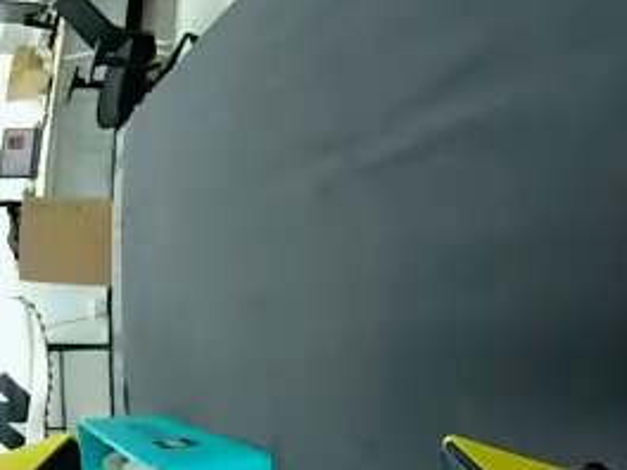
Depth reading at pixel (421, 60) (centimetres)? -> It's about 44.7 centimetres away.
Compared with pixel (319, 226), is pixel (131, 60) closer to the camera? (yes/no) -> no
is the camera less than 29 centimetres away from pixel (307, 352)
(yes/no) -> no
